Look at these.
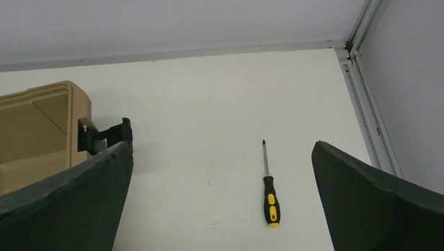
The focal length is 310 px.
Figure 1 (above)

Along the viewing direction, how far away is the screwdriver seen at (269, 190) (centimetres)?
51.8 cm.

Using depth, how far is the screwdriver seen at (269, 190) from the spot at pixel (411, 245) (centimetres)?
45.3 cm.

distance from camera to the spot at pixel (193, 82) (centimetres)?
64.8 cm.

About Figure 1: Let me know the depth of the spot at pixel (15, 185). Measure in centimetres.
55.3 cm.

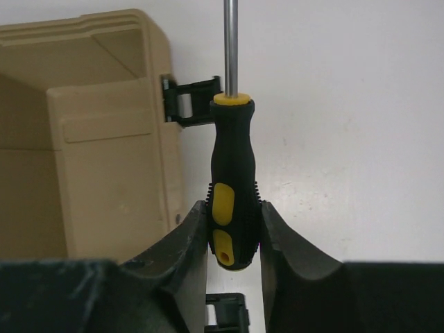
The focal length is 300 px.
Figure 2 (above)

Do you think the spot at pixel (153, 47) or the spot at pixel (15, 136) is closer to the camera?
The spot at pixel (153, 47).

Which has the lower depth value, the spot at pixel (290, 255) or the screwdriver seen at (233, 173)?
The spot at pixel (290, 255).

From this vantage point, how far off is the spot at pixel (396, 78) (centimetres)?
47.1 cm.

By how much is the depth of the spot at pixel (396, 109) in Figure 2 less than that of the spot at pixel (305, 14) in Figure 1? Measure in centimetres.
14.2 cm.

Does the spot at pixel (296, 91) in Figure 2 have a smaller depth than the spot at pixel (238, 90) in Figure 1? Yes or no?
Yes.

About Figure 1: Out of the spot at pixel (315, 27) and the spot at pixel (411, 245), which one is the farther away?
The spot at pixel (315, 27).

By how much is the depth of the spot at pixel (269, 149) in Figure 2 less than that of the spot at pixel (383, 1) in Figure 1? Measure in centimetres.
8.8 cm.

